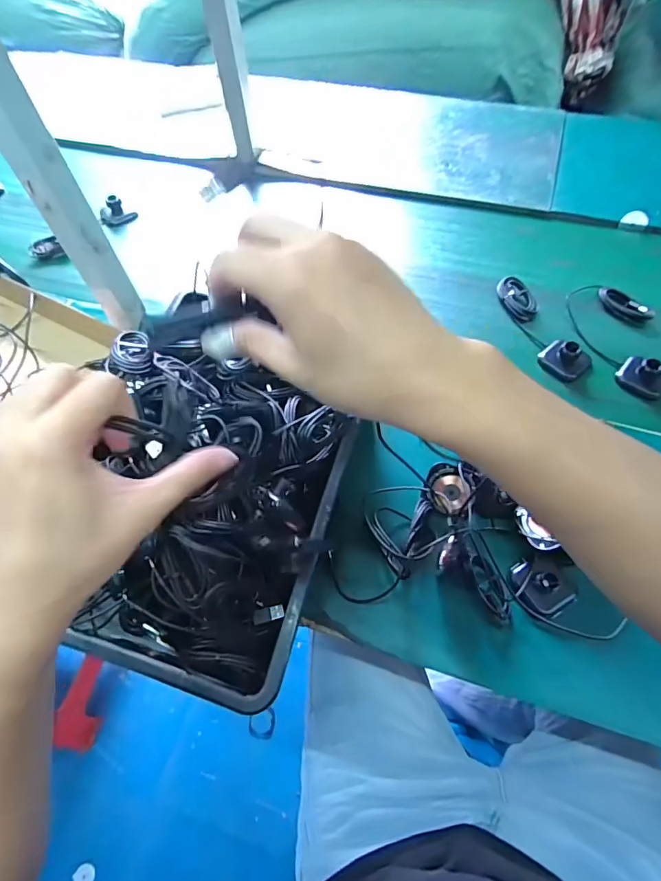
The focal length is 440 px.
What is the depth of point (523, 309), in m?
0.65
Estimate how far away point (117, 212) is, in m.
0.79
